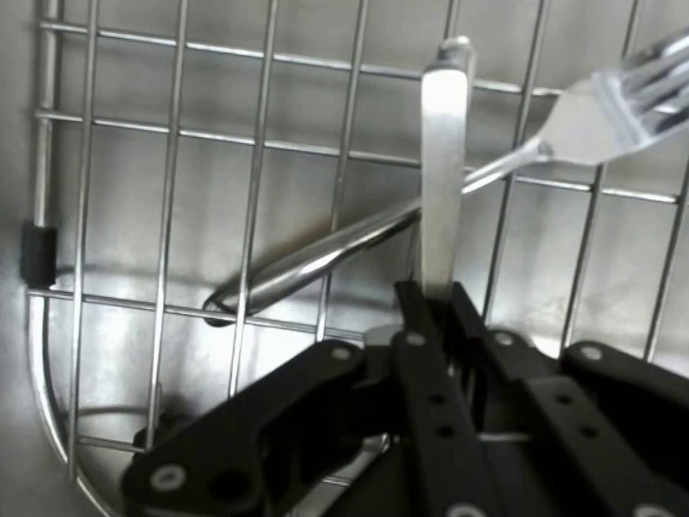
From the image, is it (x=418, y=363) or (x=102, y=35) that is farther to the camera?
(x=102, y=35)

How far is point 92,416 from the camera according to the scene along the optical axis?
0.657ft

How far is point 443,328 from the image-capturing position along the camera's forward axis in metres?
0.158

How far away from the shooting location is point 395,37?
0.178 meters

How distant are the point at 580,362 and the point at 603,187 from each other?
0.264ft

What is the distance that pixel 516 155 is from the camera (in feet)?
0.550

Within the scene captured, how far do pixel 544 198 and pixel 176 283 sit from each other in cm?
13.7

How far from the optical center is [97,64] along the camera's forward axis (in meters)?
0.181

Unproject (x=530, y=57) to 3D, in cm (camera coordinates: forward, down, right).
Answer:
(16.7, -6.3, 5.8)

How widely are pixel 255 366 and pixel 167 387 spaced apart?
3.6cm

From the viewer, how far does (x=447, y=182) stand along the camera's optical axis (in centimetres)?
13.8

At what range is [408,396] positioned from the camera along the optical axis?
98 mm

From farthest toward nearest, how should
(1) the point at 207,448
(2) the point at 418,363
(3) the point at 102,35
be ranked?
(3) the point at 102,35
(2) the point at 418,363
(1) the point at 207,448

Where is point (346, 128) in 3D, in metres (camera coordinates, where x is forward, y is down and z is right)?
(0.168, -0.041, 0.000)

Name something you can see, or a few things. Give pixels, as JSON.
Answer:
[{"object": "spoon", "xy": [442, 158]}, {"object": "wire grid", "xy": [259, 144]}, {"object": "fork", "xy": [586, 128]}]

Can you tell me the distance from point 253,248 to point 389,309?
2.14 inches

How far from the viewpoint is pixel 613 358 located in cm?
11.9
